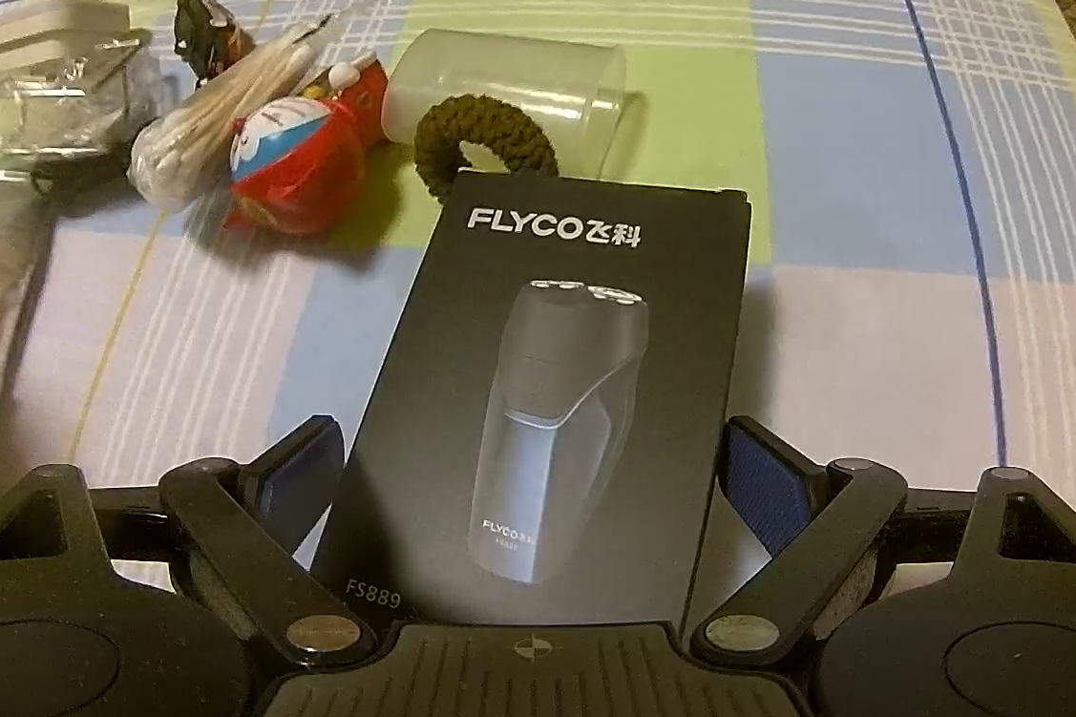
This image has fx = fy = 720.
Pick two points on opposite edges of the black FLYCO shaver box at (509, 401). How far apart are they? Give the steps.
True span: about 6.7 cm
Opposite edges: (378, 378), (719, 438)
Span in the image = sqrt((719 - 378)^2 + (438 - 378)^2) = 346 px
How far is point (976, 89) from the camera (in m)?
0.243
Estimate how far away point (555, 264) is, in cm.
14.7
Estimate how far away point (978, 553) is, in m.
0.063
